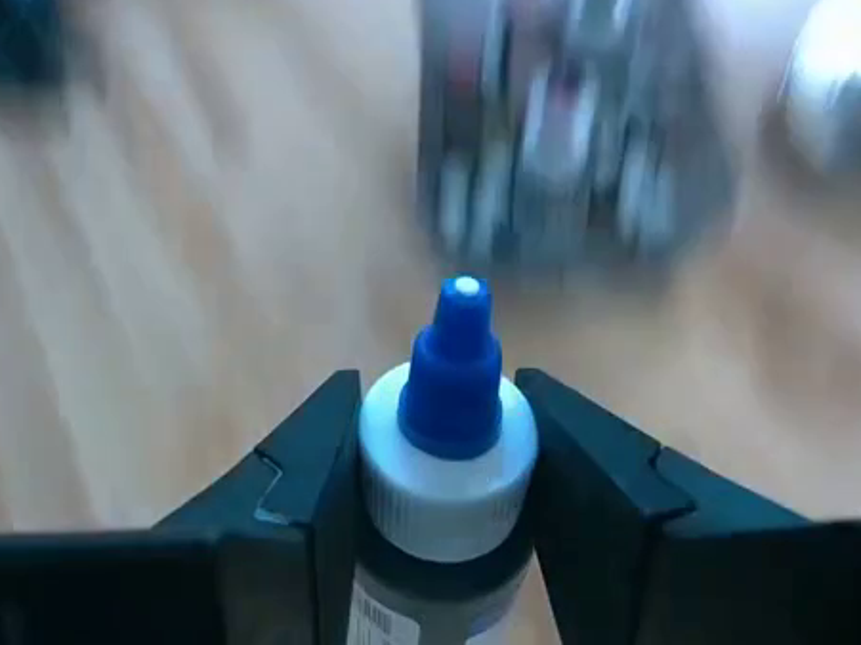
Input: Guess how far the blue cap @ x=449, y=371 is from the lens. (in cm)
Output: 8.0 centimetres from the camera.
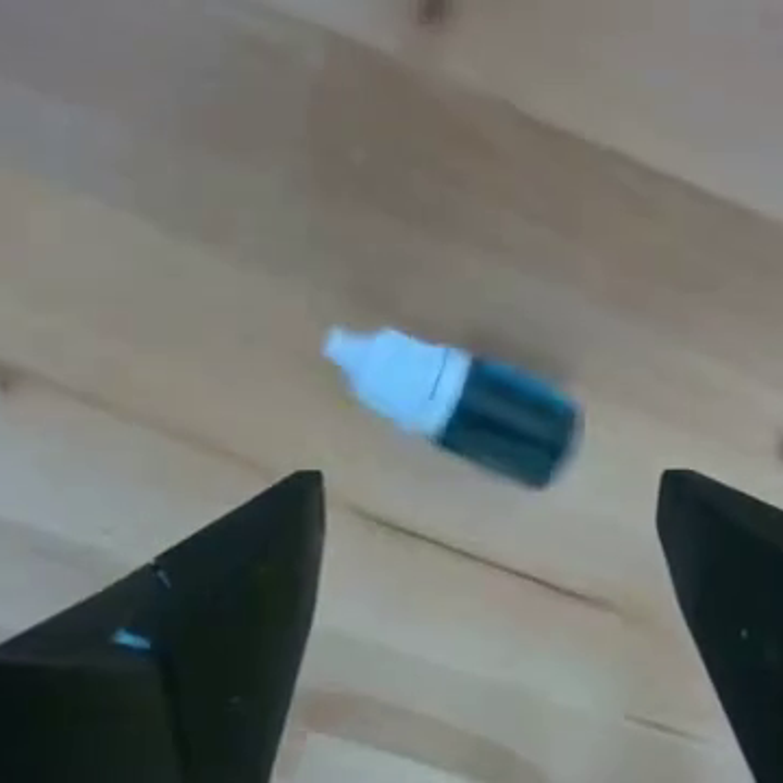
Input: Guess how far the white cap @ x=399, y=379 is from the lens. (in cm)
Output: 13.7 centimetres from the camera.
